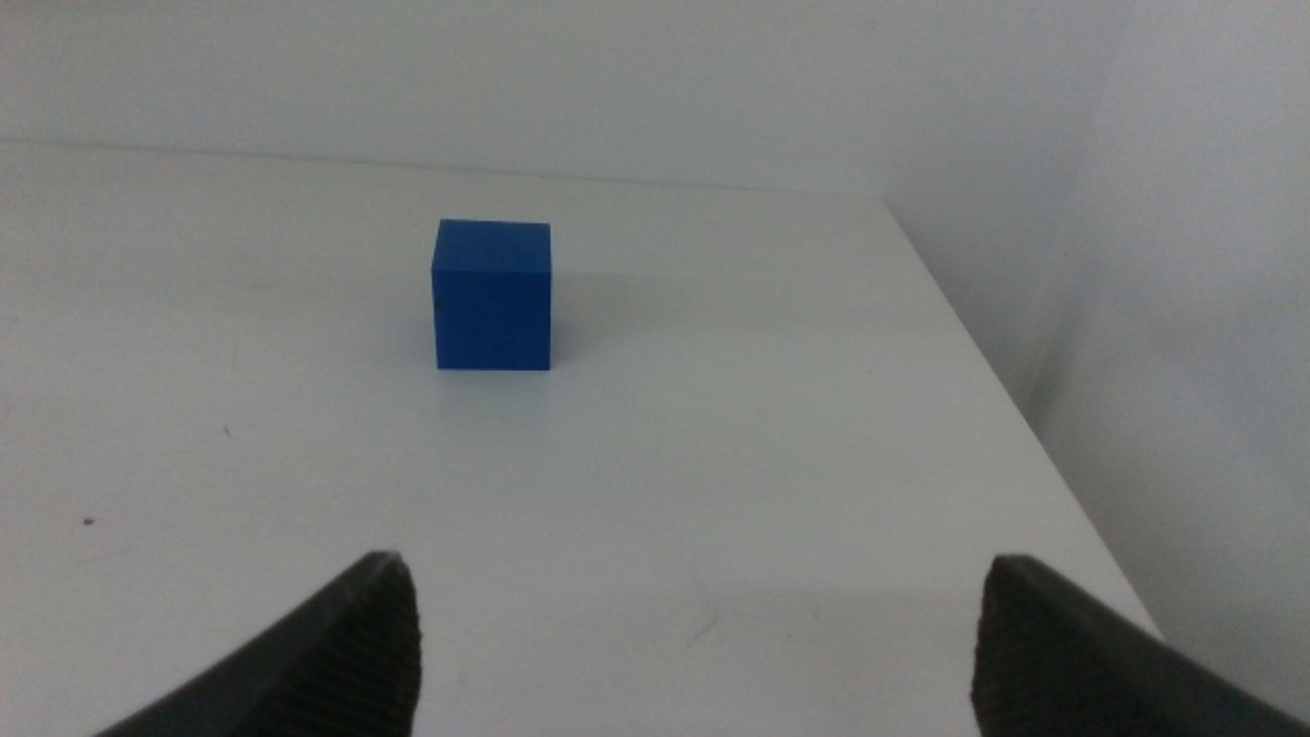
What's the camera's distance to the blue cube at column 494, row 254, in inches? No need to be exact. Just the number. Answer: 17
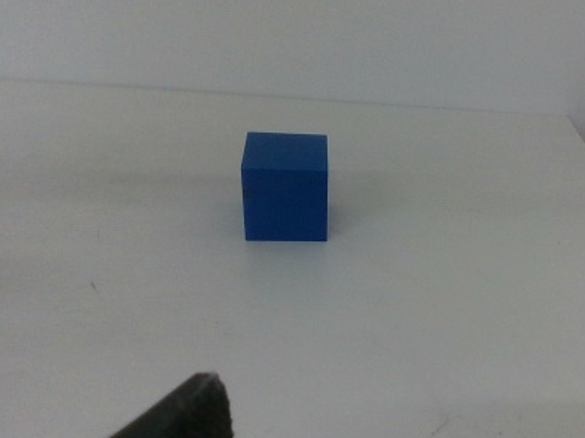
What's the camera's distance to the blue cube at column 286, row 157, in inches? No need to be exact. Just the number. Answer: 17
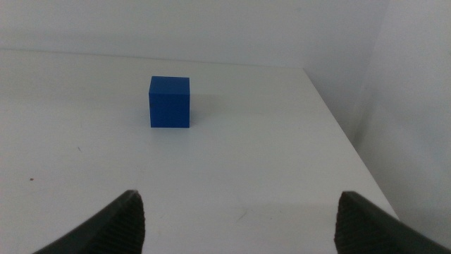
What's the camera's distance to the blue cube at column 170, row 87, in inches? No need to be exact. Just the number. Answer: 17
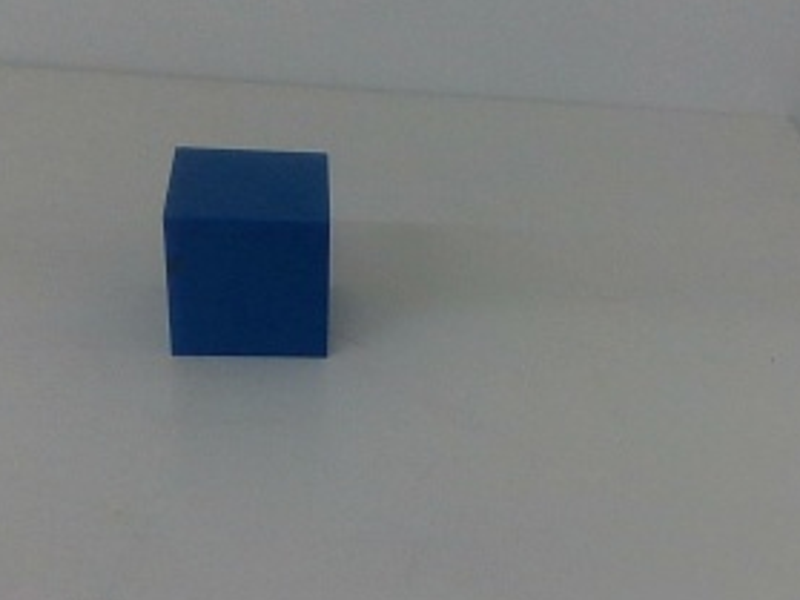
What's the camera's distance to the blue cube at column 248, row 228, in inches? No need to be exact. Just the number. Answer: 16
